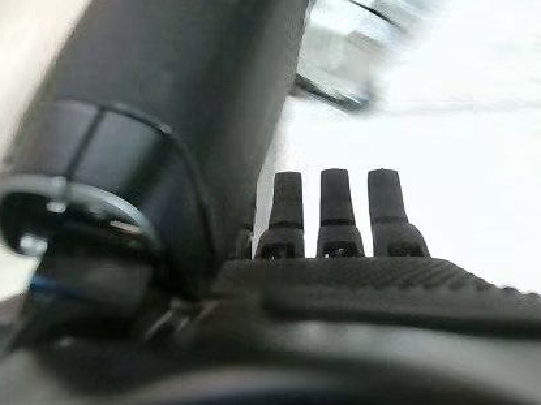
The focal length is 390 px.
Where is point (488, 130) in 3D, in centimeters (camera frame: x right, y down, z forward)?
(30.3, -10.0, 54.0)

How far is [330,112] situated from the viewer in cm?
58.6

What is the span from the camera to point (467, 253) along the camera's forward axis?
574 millimetres

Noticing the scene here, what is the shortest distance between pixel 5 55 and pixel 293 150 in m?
0.398

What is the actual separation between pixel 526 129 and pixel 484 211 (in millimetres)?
125

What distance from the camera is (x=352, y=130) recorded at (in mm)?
582

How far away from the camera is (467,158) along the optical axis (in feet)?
1.812

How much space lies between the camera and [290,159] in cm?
61.1

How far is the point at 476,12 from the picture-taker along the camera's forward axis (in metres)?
0.524

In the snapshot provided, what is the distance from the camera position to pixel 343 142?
58.8 cm

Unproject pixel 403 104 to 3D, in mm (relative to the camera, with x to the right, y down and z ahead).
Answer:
(194, -143, 561)

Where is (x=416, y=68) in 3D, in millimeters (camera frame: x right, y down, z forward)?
(210, -194, 550)

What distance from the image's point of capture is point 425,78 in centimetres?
55.0

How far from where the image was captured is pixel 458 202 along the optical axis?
56.5 centimetres
